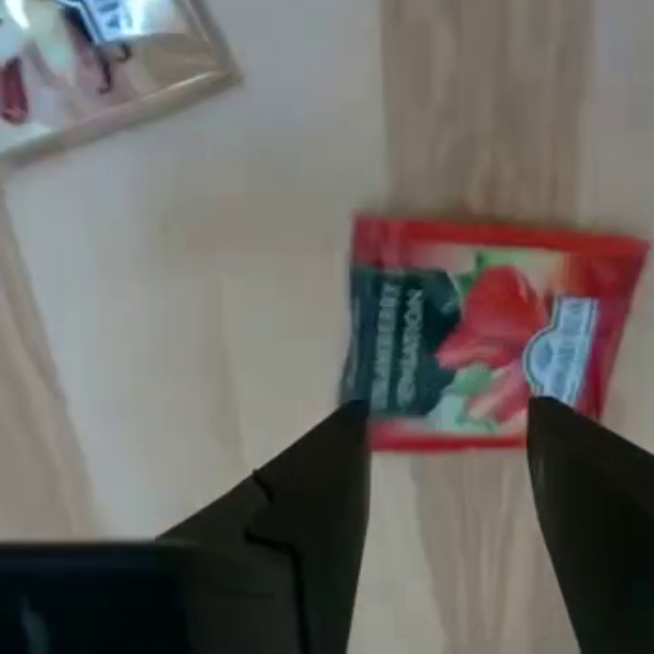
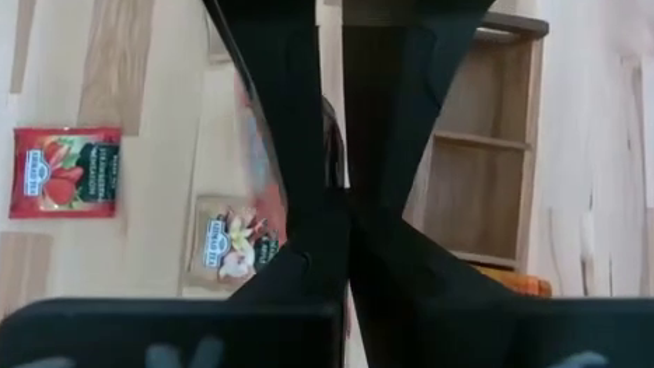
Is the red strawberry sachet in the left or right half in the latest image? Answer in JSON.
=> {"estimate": "left"}
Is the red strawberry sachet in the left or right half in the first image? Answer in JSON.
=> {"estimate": "right"}
